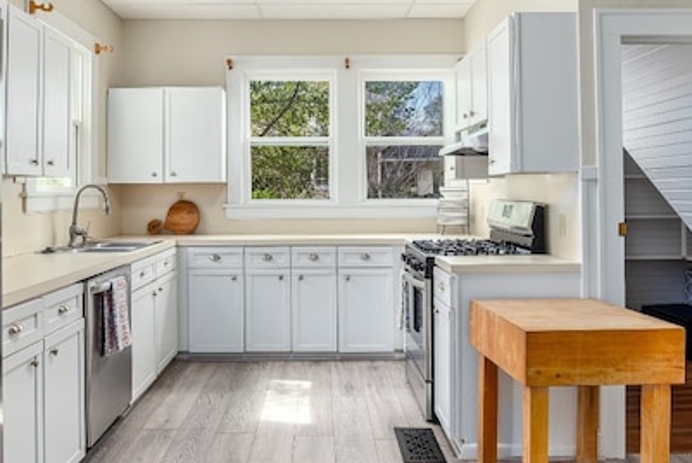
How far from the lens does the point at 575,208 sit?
118 inches

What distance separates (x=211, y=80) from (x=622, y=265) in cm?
333

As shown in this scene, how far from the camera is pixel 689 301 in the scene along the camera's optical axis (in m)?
5.02

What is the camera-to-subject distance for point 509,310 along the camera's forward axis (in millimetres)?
2650

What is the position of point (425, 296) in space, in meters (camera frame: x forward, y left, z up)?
(3.28, -0.42, -0.34)

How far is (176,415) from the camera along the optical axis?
11.1ft

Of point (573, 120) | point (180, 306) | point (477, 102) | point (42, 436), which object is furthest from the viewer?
point (180, 306)

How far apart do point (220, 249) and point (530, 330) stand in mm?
2609

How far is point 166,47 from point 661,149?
388 centimetres

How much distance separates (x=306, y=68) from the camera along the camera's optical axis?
4.86 meters

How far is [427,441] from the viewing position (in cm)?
311

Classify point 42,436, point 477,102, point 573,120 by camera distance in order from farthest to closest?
point 477,102 > point 573,120 > point 42,436

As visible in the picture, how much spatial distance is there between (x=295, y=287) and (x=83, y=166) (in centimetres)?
174

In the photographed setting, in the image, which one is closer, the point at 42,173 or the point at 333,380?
the point at 42,173

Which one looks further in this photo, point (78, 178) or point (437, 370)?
point (78, 178)

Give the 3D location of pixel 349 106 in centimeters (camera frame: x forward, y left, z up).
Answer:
(493, -2, 104)

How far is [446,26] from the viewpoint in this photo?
492 cm

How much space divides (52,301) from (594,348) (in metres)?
2.06

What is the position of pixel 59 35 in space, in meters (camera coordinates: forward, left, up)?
(3.15, 1.58, 1.08)

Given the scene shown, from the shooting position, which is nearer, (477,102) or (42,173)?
(42,173)

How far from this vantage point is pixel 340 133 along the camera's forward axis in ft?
16.3

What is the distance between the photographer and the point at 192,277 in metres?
4.33

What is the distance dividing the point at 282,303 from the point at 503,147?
6.64 ft
